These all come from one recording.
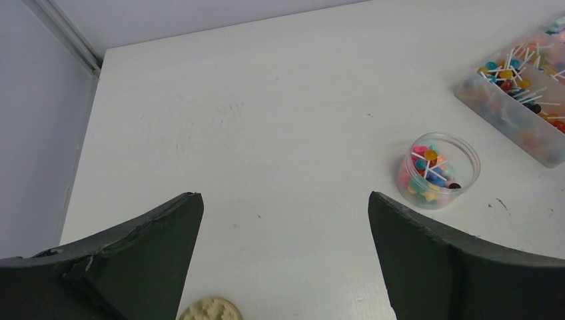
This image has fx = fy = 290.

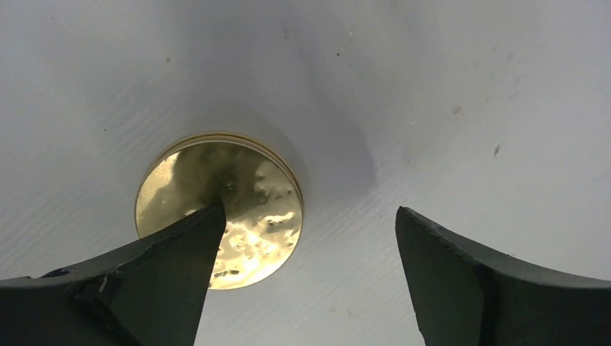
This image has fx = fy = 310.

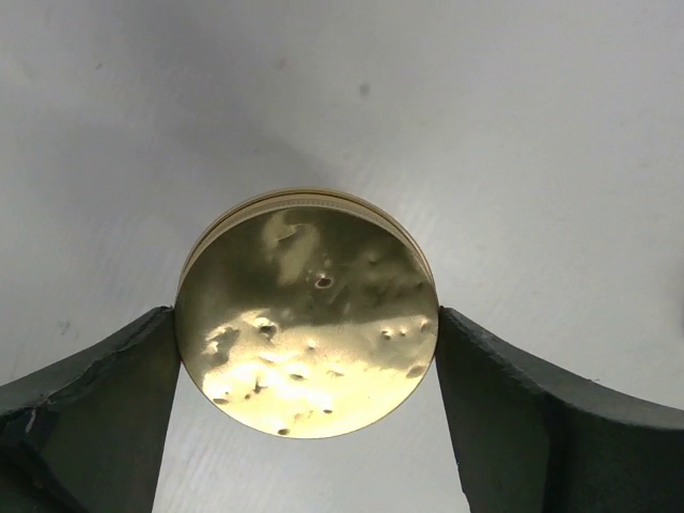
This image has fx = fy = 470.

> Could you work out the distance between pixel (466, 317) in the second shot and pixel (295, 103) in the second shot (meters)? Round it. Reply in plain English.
Estimated: 0.12 m.
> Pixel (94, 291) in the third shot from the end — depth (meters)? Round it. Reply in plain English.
The camera is 0.07 m from pixel (94, 291) in the third shot from the end.
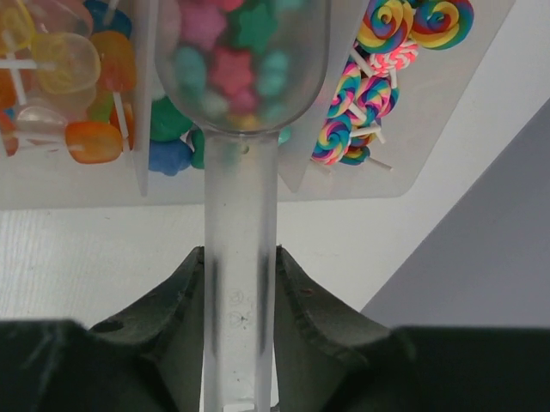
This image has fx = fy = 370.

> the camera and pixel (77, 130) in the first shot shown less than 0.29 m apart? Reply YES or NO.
NO
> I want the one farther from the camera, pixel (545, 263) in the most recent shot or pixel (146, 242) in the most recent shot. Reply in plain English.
Pixel (545, 263) in the most recent shot is further.
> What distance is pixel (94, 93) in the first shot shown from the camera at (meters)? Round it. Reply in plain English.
Roughly 0.61 m from the viewpoint.
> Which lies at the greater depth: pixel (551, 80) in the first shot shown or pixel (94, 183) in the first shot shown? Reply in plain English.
Pixel (94, 183) in the first shot shown is further.
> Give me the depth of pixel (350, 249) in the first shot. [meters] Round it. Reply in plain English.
That's 0.37 m.
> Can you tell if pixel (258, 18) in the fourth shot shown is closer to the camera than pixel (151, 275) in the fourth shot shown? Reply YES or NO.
YES
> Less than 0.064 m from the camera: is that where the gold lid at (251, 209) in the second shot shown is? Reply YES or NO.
NO
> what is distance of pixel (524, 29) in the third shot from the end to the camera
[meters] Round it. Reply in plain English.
Somewhere near 0.16 m.
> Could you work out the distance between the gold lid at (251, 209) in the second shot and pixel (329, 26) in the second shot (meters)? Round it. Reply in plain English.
That's roughly 0.10 m.
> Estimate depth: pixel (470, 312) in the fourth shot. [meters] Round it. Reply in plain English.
The camera is 0.39 m from pixel (470, 312) in the fourth shot.
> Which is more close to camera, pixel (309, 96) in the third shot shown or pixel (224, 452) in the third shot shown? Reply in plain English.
Pixel (309, 96) in the third shot shown, by the look of it.
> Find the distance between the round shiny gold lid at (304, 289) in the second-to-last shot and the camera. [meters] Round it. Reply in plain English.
Roughly 0.13 m.
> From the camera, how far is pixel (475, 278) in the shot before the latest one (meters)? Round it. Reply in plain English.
0.23 m.
